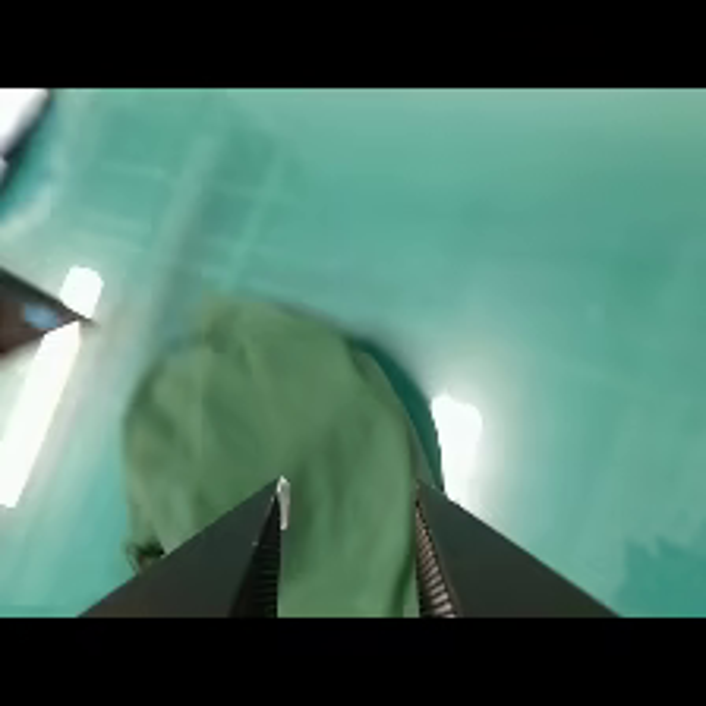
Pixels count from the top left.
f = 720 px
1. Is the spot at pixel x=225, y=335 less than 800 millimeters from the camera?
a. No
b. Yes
b
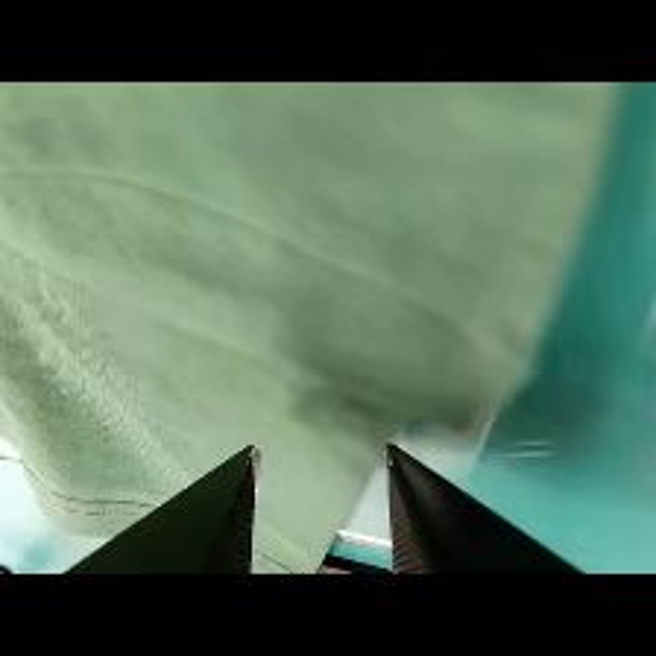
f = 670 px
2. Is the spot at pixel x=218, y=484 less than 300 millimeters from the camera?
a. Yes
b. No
a
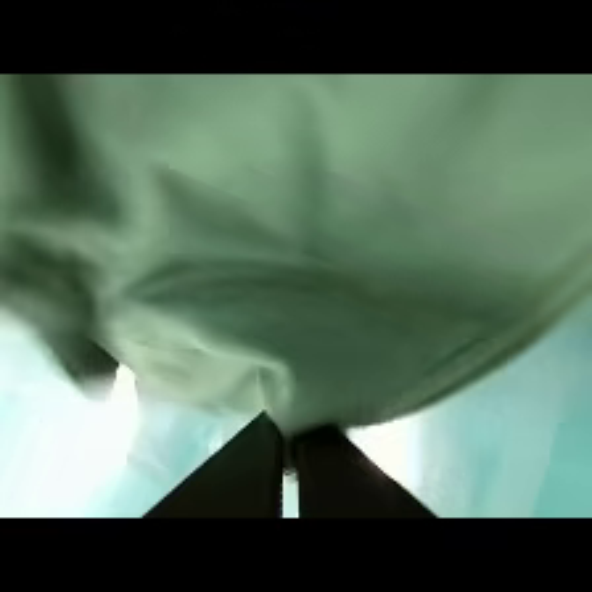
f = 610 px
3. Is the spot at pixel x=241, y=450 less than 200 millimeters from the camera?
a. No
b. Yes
b
